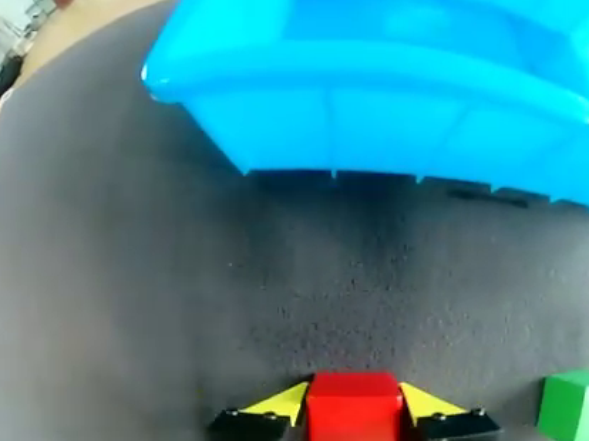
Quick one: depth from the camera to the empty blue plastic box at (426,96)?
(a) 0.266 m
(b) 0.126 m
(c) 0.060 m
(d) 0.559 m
(c) 0.060 m
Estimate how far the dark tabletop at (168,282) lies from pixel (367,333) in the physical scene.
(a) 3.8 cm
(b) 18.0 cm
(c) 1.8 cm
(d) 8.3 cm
(d) 8.3 cm
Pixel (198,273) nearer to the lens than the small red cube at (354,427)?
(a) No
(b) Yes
(a) No
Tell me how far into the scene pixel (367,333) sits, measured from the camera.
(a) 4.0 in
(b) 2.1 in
(a) 4.0 in
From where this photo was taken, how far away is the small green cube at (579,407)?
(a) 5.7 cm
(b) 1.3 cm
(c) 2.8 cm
(a) 5.7 cm
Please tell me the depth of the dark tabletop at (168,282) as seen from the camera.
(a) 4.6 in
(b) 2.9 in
(a) 4.6 in
